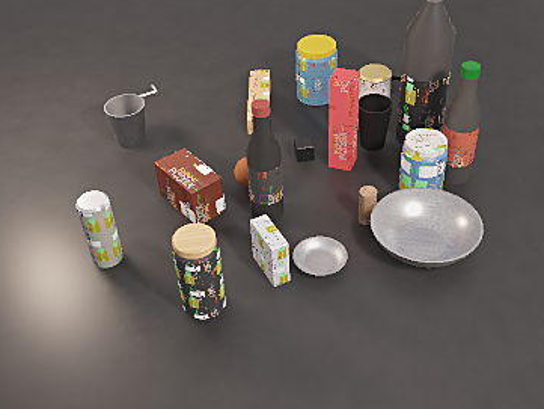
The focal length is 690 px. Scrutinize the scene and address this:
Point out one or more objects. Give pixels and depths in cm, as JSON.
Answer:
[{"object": "jar", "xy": [199, 270], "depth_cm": 99.4}, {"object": "bowl", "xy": [320, 255], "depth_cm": 115.9}, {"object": "box", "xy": [190, 186], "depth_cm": 119.2}, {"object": "bottle", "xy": [425, 67], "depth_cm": 124.7}]

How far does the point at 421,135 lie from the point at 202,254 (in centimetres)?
46.8

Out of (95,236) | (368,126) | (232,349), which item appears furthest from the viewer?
(368,126)

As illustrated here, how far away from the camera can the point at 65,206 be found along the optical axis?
4.232 feet

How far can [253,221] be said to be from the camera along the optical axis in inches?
43.68

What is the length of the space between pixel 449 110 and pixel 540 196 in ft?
0.757

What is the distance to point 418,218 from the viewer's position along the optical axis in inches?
47.59

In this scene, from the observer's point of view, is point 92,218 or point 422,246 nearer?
point 92,218

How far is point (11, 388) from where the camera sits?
99.1 cm

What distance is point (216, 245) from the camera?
1.005 m

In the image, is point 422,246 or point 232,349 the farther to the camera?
point 422,246

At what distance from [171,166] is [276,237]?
27.4 centimetres

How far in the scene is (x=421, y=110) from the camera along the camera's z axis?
4.293 feet

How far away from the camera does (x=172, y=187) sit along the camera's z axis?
4.050 feet

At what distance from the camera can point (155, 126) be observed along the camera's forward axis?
1.474 m

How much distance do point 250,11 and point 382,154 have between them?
70.8cm

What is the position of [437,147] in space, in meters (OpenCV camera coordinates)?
(0.282, -0.098, 1.182)

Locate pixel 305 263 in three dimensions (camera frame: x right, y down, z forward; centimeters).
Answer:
(5.5, 9.8, 114.7)
